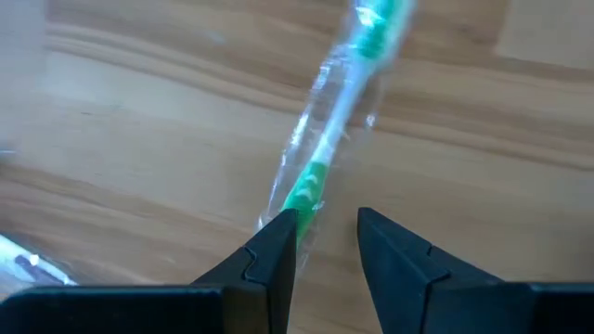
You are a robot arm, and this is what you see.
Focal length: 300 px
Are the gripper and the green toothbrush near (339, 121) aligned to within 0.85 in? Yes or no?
No

